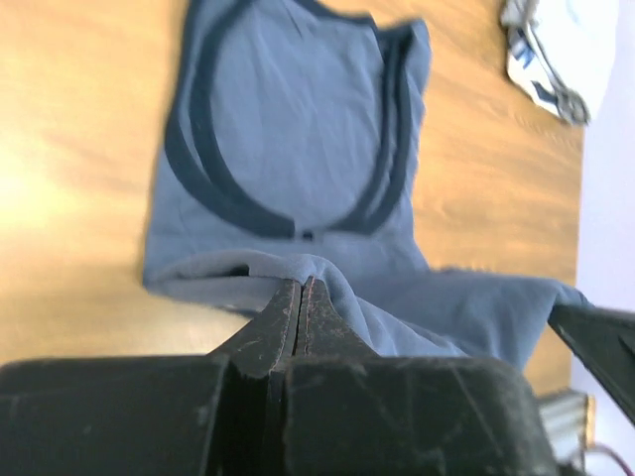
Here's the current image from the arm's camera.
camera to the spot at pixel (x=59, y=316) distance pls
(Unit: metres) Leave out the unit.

0.239

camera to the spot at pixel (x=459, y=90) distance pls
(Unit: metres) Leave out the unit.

0.462

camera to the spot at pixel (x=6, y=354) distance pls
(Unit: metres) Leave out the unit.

0.225

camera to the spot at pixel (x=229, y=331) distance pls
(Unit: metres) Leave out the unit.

0.304

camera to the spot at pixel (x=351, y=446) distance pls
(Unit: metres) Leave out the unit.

0.030

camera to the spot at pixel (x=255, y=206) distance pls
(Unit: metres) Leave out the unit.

0.310

